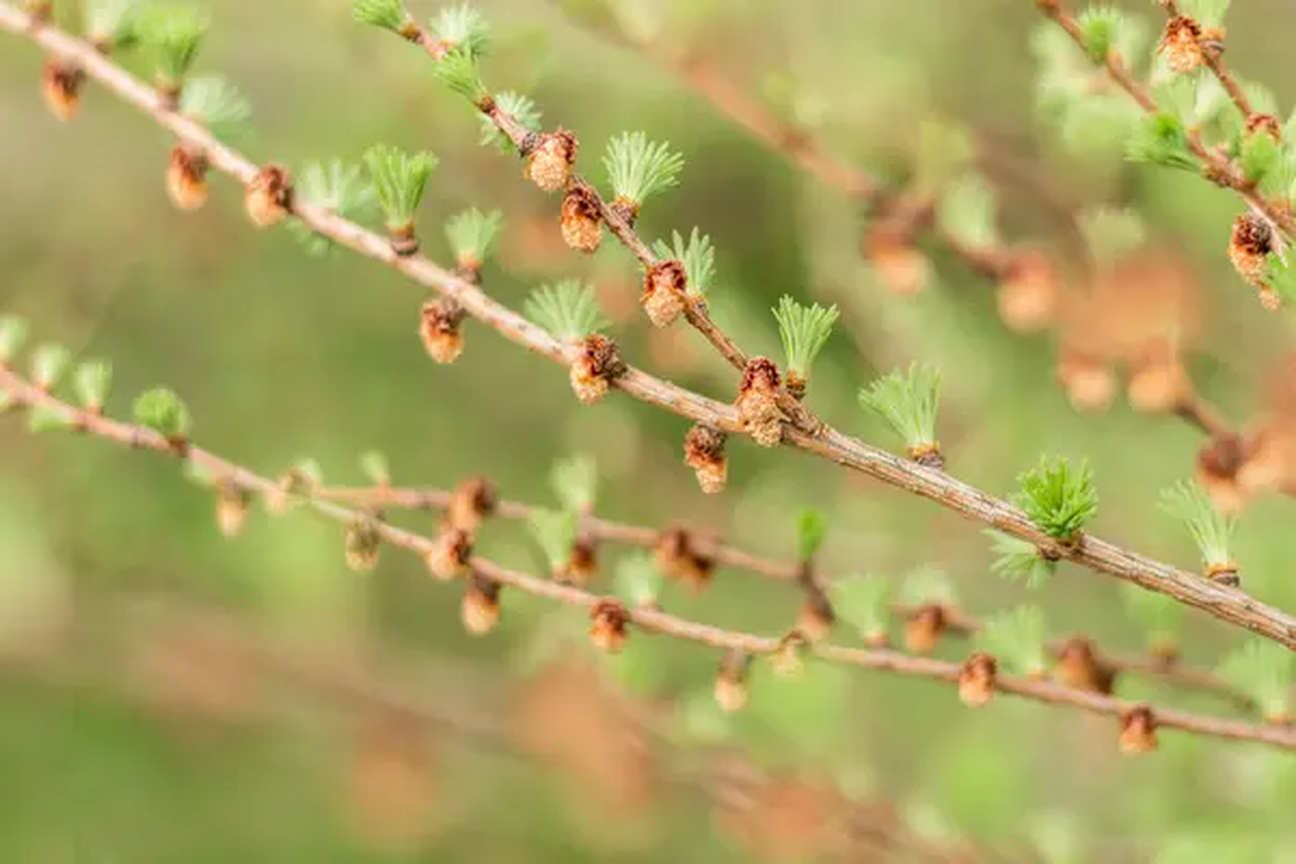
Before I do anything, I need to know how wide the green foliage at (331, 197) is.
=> about 0.010 m
